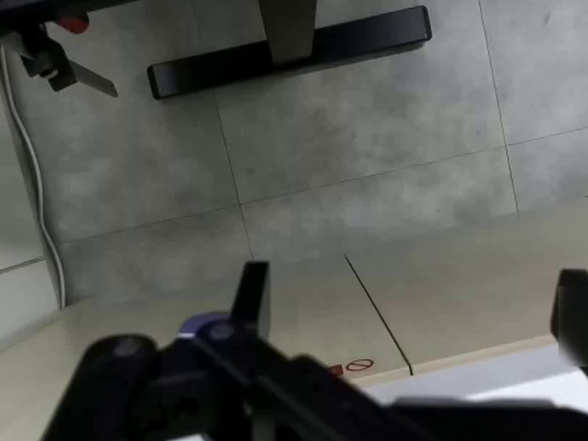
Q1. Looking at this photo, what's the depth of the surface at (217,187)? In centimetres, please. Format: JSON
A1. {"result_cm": 117.6}

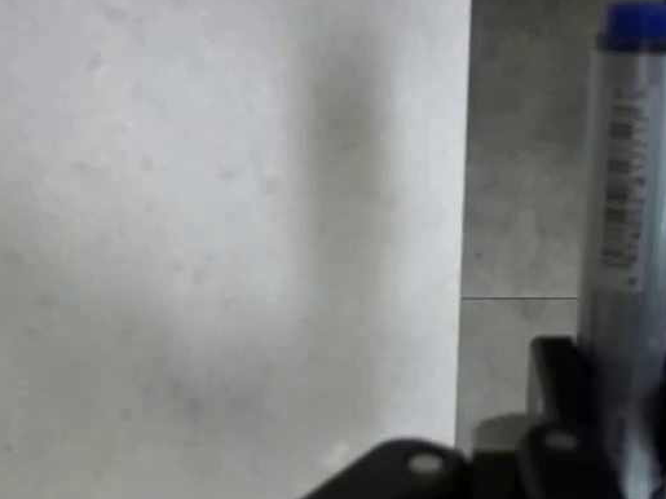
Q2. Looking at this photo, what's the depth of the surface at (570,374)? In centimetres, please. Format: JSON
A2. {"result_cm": 14.7}

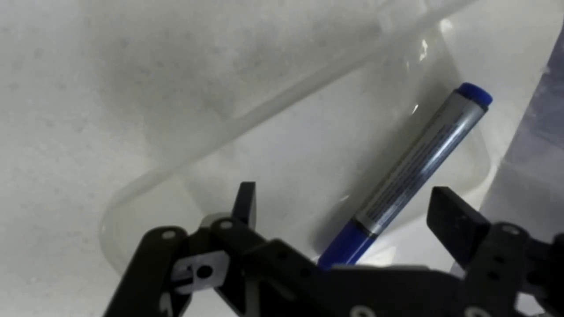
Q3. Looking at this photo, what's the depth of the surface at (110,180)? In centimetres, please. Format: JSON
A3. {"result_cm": 18.2}

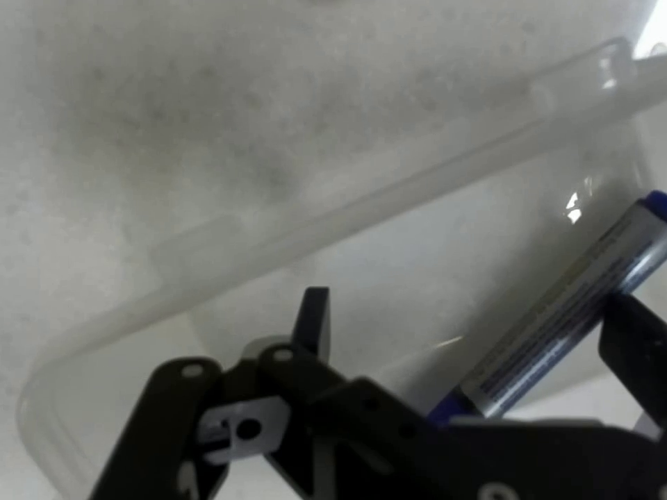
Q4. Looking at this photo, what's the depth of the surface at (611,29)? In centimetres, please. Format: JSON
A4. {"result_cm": 14.7}

